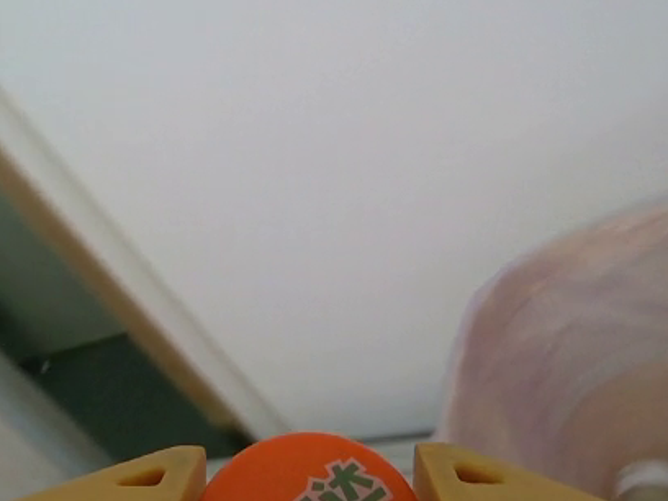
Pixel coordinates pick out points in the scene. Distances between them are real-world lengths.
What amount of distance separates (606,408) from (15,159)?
0.635 meters

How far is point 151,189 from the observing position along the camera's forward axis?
2.287 ft

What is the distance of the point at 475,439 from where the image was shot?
12.67 inches

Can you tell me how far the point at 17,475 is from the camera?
0.889 metres

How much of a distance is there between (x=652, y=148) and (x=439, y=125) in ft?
0.546

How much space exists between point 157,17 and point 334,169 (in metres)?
0.209

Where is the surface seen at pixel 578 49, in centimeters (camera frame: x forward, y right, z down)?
(48.0, 18.1, -14.8)

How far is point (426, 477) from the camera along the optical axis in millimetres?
81

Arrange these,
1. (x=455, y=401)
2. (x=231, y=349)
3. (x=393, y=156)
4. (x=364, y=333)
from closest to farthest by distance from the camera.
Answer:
1. (x=455, y=401)
2. (x=393, y=156)
3. (x=364, y=333)
4. (x=231, y=349)

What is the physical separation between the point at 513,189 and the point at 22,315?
139.07 inches

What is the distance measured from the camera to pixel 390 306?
704 mm

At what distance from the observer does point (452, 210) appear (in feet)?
1.974

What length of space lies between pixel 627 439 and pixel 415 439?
1.298 ft

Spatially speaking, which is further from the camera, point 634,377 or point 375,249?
point 375,249

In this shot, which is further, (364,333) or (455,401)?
(364,333)

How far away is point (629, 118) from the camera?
19.76 inches

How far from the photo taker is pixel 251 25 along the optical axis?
53.9 cm

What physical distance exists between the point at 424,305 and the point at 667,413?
0.961 feet

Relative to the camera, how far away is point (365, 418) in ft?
2.776

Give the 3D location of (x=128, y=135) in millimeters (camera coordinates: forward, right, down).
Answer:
(657, -213, -119)

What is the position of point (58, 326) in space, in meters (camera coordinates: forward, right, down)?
(3.512, -1.530, 0.422)

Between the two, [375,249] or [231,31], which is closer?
[231,31]

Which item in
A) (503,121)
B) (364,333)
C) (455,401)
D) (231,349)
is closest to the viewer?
(455,401)
